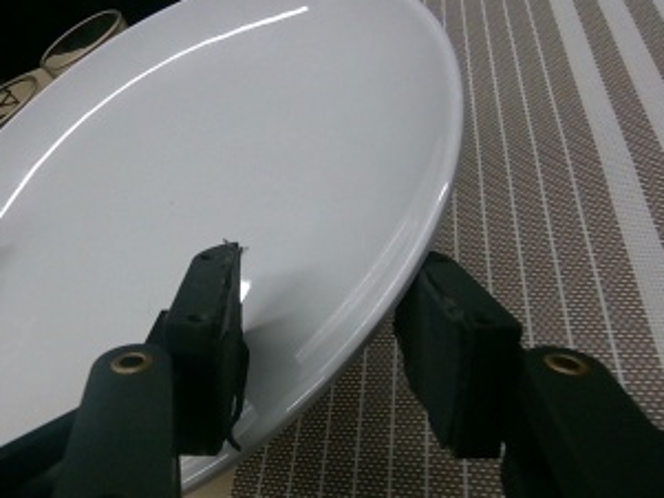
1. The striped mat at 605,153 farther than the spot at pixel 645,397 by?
5.9 cm
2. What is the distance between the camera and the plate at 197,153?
17.7 cm
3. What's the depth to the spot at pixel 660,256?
18.9 cm
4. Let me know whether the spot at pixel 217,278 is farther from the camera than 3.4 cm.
yes
